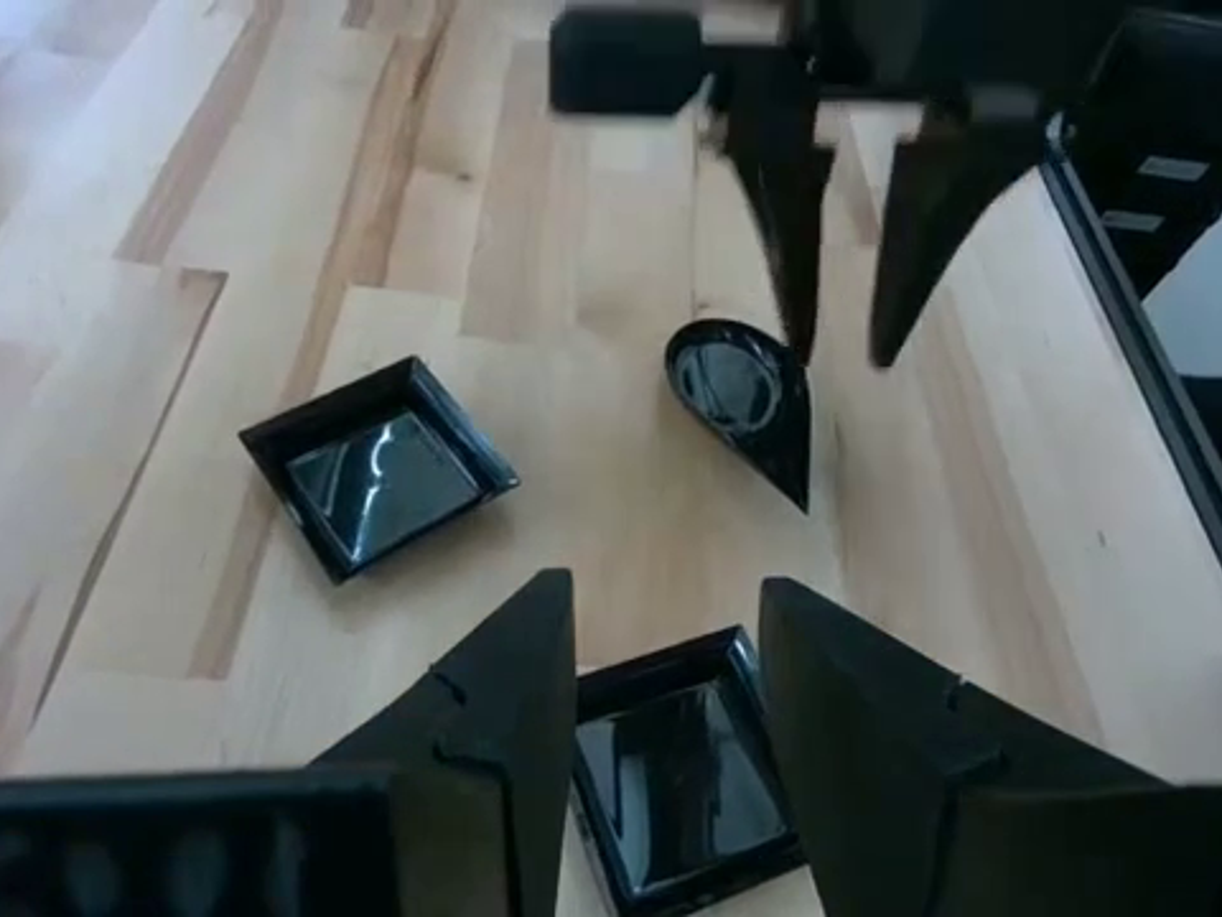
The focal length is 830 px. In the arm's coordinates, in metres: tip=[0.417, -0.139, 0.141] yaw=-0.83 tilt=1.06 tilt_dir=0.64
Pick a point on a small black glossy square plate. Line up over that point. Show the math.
Small black glossy square plate: at (670, 775)
Where the gripper would land: (556, 871)
Error right in the image ≈ 0.029 m
Error up in the image ≈ 0.024 m
Image right, in the arm's axes = (cos(yaw), sin(yaw)) = (cos(-0.83), sin(-0.83)) = (0.675, -0.738)
Image up, in the arm's axes = (-sin(yaw), cos(yaw)) = (0.738, 0.675)
Move = error right * image right + error up * image up = 0.029 * (0.675, -0.738) + 0.024 * (0.738, 0.675) = (0.037, -0.005) m
New position = tip + move = (0.417, -0.139) + (0.037, -0.005) = (0.454, -0.144) m
Length of the move = sqrt(0.037^2 + (-0.005)^2) = 0.037 m
Lined up before the move (within 0.02 m)? 0.037 >= 0.02, so no
